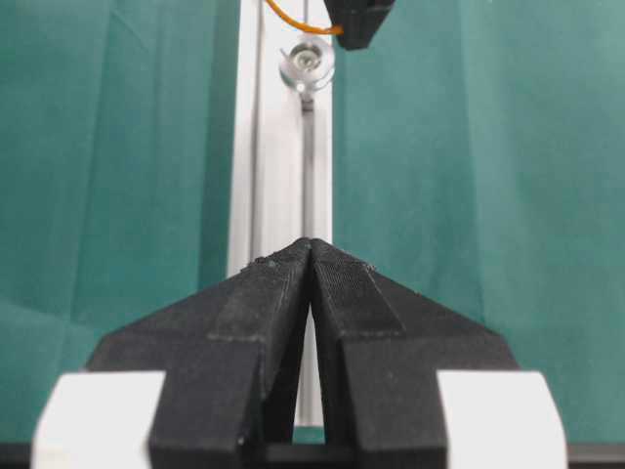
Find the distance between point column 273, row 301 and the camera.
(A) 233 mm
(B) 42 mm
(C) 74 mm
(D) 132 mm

C

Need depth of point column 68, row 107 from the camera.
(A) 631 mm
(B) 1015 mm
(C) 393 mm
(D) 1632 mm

C

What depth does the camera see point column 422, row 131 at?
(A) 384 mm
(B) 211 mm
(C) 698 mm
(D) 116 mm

A

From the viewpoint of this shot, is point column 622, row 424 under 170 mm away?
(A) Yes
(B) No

B

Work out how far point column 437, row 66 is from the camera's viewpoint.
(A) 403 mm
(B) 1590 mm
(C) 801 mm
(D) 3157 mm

A

